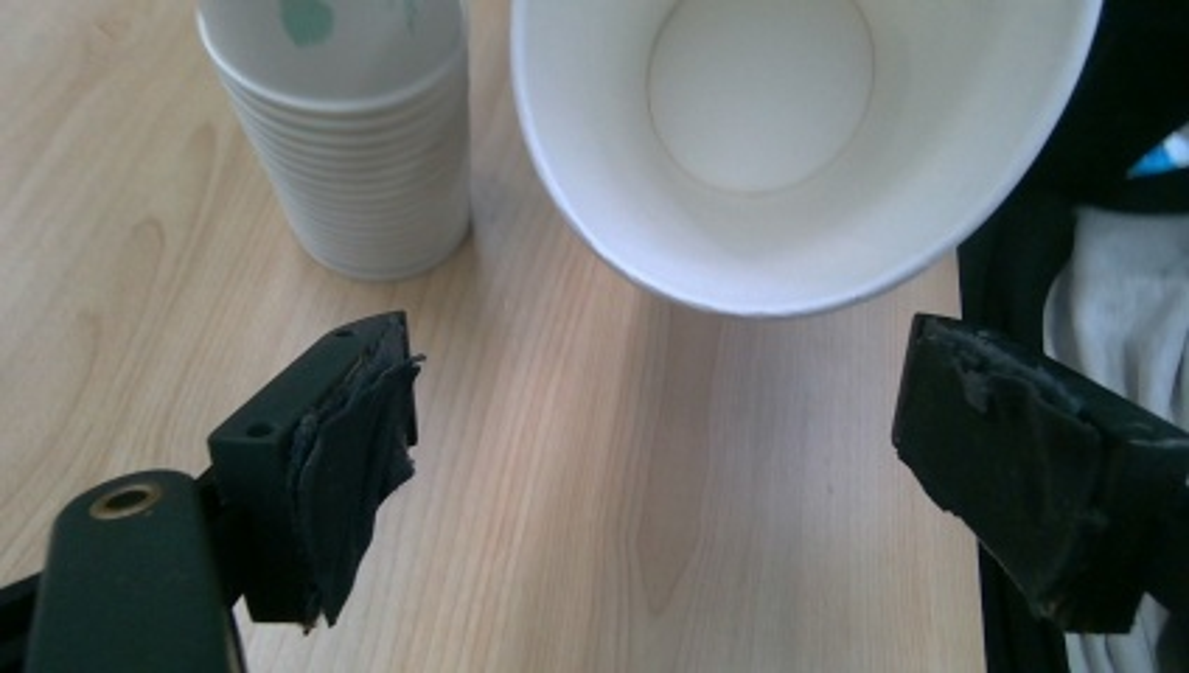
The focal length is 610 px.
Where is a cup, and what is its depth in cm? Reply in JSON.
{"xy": [343, 77], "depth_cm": 15.2}
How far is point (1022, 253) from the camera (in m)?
0.320
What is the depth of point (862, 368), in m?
0.265
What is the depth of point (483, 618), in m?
0.202
